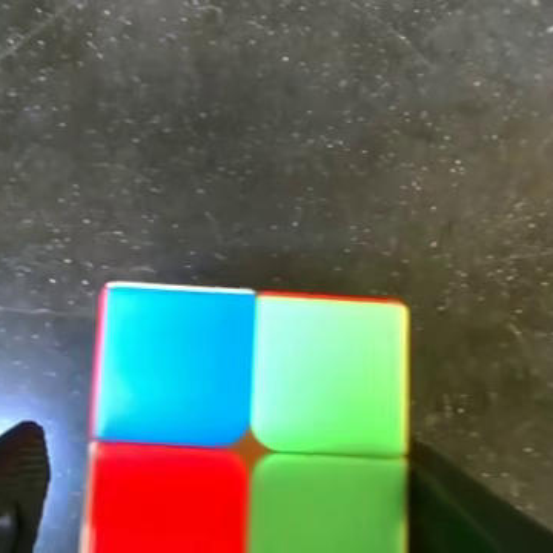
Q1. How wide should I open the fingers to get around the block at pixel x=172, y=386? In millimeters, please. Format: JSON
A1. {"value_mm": 24}

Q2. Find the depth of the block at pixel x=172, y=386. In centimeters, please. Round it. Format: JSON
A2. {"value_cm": 8}

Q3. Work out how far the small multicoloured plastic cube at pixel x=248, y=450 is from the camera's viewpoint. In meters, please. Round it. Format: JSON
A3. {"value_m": 0.08}

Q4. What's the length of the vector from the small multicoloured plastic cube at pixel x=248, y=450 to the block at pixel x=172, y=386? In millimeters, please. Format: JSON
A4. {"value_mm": 15}

